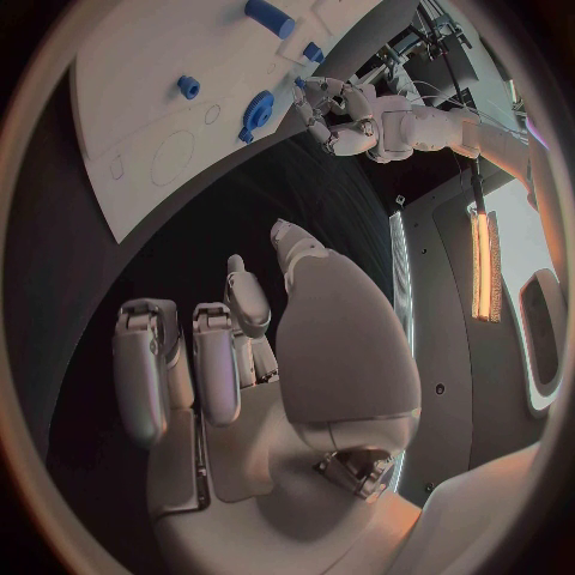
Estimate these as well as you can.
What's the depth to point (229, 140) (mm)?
Estimated at 218 millimetres.
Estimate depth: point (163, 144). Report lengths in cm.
11.4 centimetres, roughly.
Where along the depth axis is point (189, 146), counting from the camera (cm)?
Point (189, 146) sits about 15.3 centimetres away.
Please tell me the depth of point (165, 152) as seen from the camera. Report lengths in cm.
Estimated at 12.6 centimetres.
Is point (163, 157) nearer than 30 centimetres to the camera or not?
Yes.
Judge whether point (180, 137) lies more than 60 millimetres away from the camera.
Yes.
